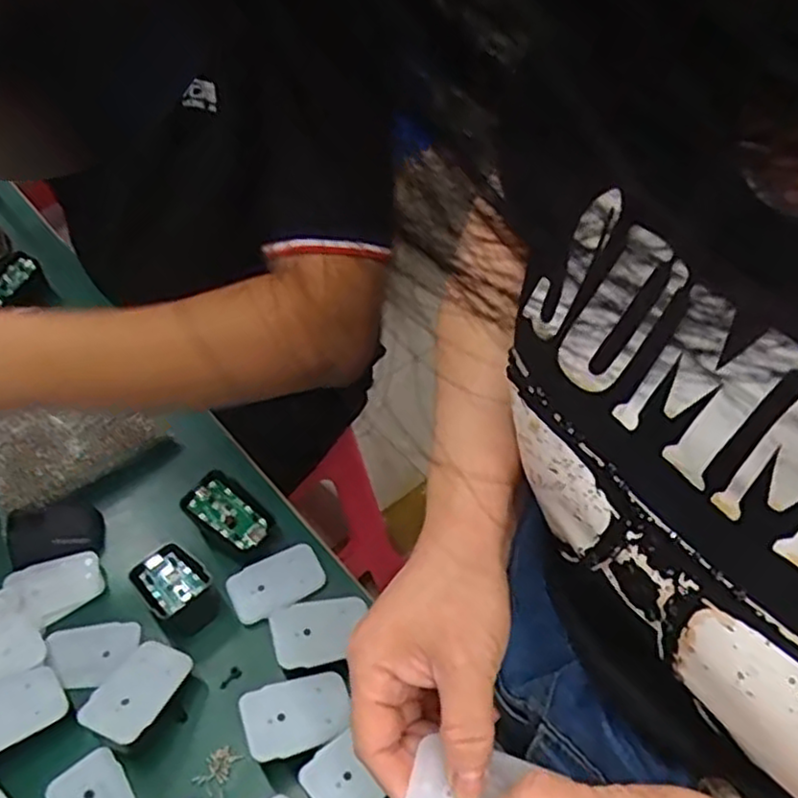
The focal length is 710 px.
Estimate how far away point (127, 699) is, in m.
0.472
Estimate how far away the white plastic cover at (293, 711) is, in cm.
45.7
